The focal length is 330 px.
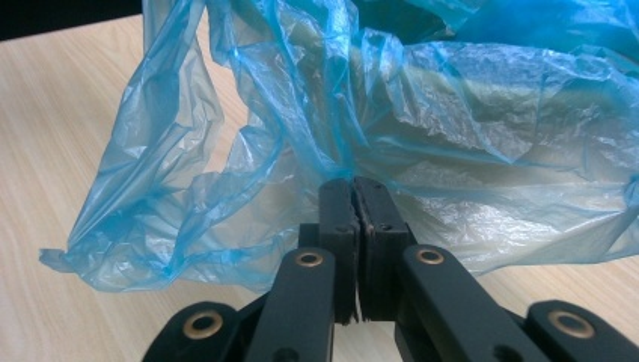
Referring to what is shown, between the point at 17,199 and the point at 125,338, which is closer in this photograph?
the point at 125,338

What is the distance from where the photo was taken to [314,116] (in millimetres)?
108

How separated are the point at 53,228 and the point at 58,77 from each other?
0.214m

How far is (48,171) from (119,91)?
0.125 metres

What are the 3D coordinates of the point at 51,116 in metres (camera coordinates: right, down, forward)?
(-0.280, -0.067, 0.341)

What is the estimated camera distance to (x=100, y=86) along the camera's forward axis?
14.91 inches

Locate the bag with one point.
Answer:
[466, 97]

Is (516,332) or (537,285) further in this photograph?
(537,285)

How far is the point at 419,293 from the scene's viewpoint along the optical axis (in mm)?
59

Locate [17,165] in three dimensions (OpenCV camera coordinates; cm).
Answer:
(-27.7, -1.5, 29.9)

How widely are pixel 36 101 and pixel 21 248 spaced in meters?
0.185

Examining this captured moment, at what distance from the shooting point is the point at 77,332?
222 mm

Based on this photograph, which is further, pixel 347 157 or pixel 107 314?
pixel 107 314

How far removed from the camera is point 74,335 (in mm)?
221

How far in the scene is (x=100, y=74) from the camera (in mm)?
392

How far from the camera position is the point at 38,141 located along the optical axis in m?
0.320

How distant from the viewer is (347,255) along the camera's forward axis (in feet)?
0.242

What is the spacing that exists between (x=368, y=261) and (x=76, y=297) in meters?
0.255
